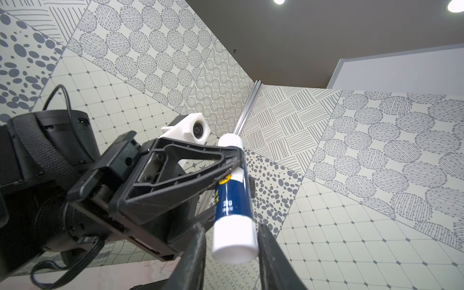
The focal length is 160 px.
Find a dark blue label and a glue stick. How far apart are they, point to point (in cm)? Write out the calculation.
Dark blue label: at (232, 197), depth: about 9.7 cm
Glue stick: at (234, 233), depth: about 8.3 cm
Difference across the image: about 1.2 cm
Depth difference = 9.7 - 8.3 = 1.4 cm
Distance = sqrt(difference across the image^2 + depth difference^2) = sqrt(1.2^2 + 1.4^2) = 1.8 cm
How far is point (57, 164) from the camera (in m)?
0.138
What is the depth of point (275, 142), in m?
0.721
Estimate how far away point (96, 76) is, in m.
0.479
